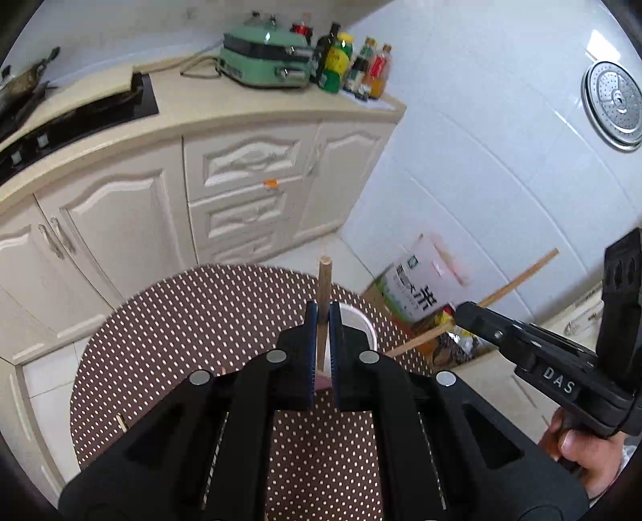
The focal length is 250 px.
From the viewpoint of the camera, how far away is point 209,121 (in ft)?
1.52

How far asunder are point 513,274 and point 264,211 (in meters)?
0.97

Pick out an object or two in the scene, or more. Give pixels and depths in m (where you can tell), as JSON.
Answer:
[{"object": "cup", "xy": [357, 321]}, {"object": "round brown table", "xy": [181, 333], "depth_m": 0.274}, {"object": "chopstick", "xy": [323, 289], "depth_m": 0.126}, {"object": "rice bag", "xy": [421, 289], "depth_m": 0.896}, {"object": "green appliance", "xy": [265, 60], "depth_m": 0.538}, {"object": "table stand cream cabinets", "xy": [241, 192], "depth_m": 0.724}]

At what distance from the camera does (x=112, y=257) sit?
533 mm

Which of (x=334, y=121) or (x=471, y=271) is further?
(x=471, y=271)

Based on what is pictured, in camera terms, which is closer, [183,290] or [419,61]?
[183,290]

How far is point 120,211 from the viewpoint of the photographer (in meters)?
0.46

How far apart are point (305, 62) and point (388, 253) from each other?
0.94 m

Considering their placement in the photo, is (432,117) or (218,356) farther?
(432,117)

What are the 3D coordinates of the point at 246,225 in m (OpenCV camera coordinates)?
(-0.269, -0.078, 0.866)

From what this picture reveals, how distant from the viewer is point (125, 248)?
21.70 inches

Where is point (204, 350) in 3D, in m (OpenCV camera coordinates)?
(-0.151, 0.132, 0.272)

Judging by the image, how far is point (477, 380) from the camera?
2.288 ft

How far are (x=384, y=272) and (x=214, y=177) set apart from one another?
80.0 centimetres

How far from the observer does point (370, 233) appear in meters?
1.26

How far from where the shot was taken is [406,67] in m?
0.76

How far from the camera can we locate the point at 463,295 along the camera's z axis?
93.2cm

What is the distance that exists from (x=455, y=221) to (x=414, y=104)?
19.42 inches
